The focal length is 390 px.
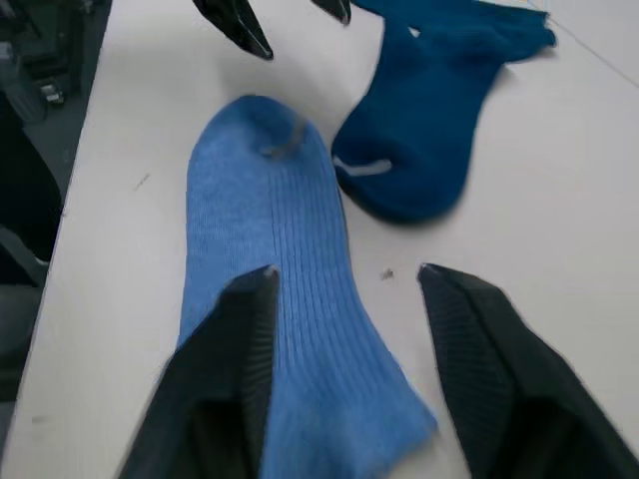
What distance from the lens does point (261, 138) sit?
23.3 cm

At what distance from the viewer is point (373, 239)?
19.8 centimetres

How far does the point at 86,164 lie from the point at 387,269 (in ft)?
0.651

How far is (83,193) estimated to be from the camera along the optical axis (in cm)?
23.0

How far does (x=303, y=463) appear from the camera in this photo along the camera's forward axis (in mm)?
131

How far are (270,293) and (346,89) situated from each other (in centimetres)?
23.0

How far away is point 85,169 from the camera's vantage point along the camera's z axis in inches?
9.53

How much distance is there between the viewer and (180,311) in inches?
7.01

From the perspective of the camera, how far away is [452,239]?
0.197m

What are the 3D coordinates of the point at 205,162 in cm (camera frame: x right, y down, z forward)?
(-6.5, -4.5, 22.7)

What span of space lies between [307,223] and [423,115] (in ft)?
0.378

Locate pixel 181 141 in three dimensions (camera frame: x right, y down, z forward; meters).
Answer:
(-0.087, -0.063, 0.251)

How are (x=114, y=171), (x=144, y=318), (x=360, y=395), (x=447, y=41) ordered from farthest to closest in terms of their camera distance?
(x=447, y=41) > (x=114, y=171) > (x=144, y=318) > (x=360, y=395)

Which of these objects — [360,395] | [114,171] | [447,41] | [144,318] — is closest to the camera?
[360,395]

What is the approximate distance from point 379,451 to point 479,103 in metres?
0.230

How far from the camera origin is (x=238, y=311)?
0.238ft

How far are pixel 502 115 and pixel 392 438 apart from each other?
220 millimetres

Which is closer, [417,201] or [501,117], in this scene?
[417,201]

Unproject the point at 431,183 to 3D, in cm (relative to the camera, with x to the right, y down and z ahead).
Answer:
(6.2, -3.0, 21.0)

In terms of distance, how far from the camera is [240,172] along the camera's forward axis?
0.220m

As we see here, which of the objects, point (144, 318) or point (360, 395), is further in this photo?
point (144, 318)

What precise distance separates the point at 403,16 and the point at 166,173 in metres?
0.257

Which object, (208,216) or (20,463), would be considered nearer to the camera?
(20,463)
